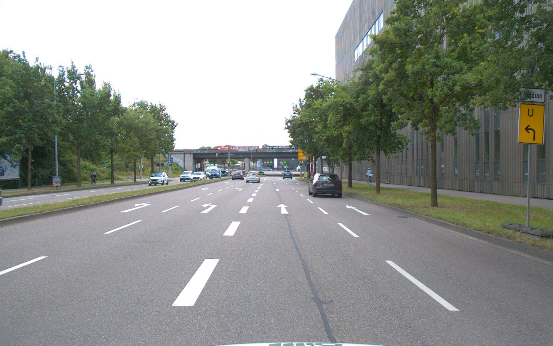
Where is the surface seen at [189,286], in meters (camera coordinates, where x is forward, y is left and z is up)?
(6.25, 1.24, -1.49)

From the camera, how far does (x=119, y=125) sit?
2173 inches

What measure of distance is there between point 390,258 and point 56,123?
37611 mm

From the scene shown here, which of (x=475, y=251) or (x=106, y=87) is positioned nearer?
(x=475, y=251)

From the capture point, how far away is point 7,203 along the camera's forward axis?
1807 cm

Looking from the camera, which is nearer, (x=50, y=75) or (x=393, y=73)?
(x=393, y=73)

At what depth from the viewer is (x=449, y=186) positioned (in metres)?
34.6

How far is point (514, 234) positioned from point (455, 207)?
7.18 m

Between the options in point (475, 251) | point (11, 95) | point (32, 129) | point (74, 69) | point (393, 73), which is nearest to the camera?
point (475, 251)

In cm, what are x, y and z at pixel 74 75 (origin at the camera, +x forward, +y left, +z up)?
(4646, 2064, 898)

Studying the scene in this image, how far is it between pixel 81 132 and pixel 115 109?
15.1 ft

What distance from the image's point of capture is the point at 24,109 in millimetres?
35815

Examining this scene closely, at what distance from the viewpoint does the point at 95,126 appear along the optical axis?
4689 cm

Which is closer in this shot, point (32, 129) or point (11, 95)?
point (32, 129)

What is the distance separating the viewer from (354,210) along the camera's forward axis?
18.4 meters

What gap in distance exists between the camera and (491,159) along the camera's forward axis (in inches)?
1107

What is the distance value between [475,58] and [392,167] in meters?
34.4

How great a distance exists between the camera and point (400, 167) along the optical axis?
4754 centimetres

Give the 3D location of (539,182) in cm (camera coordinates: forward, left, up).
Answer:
(2310, -1285, -60)

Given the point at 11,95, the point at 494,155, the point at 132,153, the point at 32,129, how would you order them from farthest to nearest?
1. the point at 132,153
2. the point at 11,95
3. the point at 32,129
4. the point at 494,155

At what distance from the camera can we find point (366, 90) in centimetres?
2860

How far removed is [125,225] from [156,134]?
190 feet

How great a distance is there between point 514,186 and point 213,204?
1644 cm
